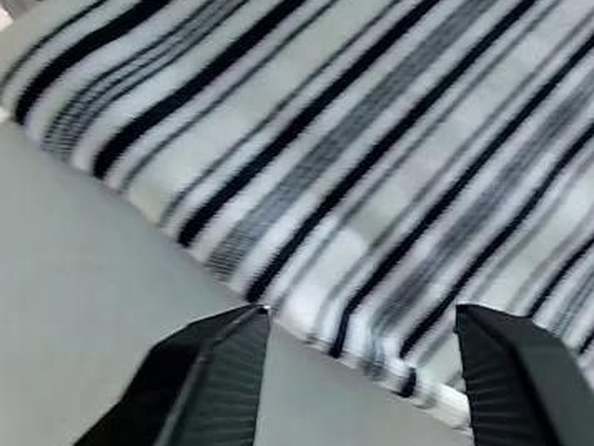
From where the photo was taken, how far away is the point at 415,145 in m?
0.122

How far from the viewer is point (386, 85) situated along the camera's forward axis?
124 mm

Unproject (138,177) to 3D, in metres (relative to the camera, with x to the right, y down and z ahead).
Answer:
(-0.031, -0.009, 0.107)

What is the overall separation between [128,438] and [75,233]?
61 millimetres

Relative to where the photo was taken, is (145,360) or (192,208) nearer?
(145,360)

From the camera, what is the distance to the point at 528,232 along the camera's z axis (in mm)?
124

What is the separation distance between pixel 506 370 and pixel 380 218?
0.056 metres

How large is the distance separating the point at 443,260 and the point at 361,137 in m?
0.035

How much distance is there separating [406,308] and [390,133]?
0.137ft

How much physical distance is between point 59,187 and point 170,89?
0.100 ft

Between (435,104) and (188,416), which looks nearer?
(188,416)

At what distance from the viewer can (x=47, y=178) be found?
0.114 m

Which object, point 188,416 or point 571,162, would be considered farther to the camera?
point 571,162

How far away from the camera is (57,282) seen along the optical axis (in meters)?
0.110

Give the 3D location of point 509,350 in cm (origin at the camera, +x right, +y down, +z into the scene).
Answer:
(3.0, 1.8, 6.7)

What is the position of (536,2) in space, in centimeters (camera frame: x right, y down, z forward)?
(6.5, -5.9, 13.7)

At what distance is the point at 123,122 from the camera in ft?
0.360

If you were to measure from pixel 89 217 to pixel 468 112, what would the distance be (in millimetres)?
91

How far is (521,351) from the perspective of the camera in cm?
6.6

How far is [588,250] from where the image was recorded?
0.126 m

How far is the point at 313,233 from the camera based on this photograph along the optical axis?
4.41 inches
